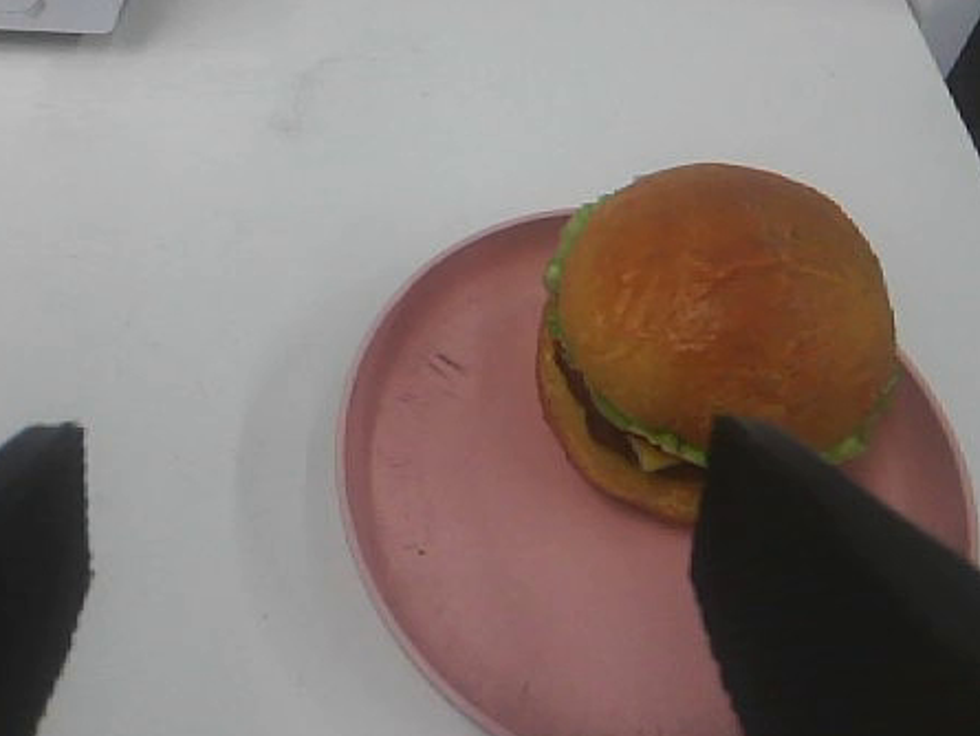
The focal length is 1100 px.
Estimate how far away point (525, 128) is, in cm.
49.0
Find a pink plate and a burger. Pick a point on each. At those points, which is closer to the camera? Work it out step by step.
Pink plate: at (461, 501), depth ≈ 36.5 cm
Burger: at (723, 331), depth ≈ 30.9 cm
Comparison: 30.9 < 36.5
Closer: burger
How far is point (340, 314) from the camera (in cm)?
41.6
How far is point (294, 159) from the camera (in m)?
0.472
